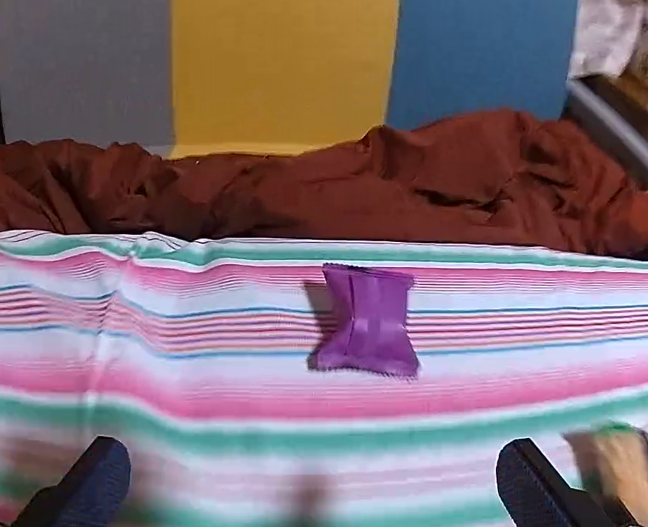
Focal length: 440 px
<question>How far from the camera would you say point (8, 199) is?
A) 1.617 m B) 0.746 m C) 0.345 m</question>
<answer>C)</answer>
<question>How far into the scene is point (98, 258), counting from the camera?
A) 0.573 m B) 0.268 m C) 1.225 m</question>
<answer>B)</answer>
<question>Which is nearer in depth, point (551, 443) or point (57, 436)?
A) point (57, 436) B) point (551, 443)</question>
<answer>A)</answer>
